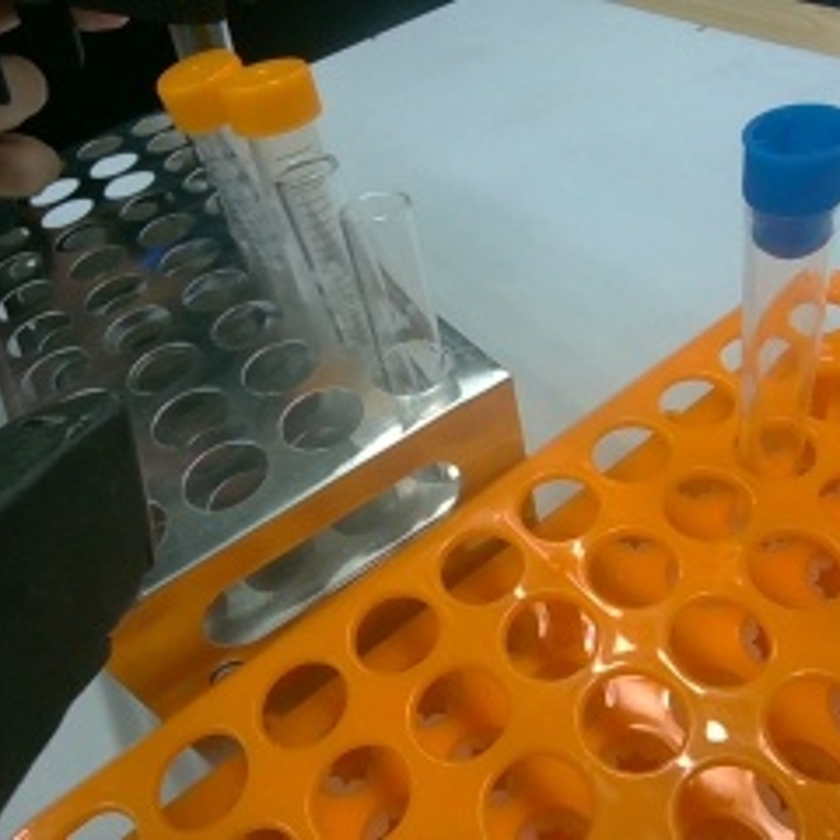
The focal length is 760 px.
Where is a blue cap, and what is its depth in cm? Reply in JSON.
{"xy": [799, 138], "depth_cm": 11.4}
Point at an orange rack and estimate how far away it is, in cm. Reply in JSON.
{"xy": [652, 656], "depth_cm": 14.2}
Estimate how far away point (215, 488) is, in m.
0.16
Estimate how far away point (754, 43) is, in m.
0.44
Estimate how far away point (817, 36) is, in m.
0.46
